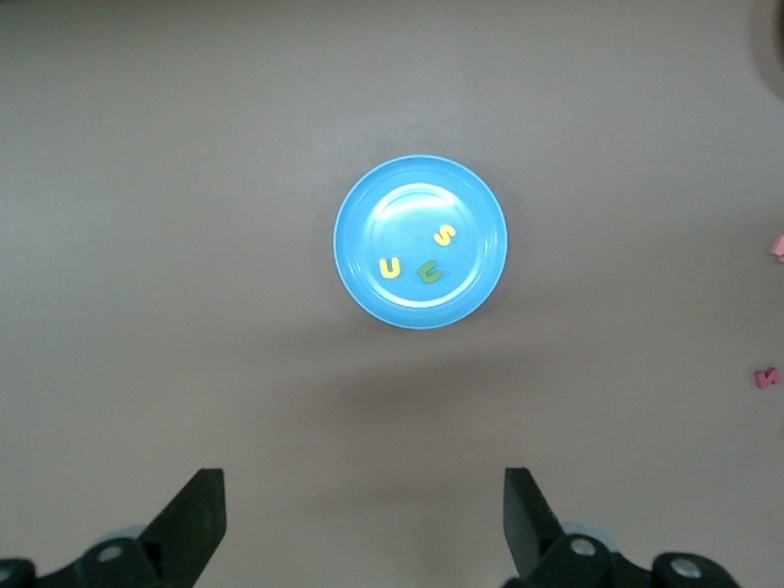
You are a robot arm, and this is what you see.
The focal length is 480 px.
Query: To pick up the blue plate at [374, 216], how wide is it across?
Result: approximately 19.7 cm
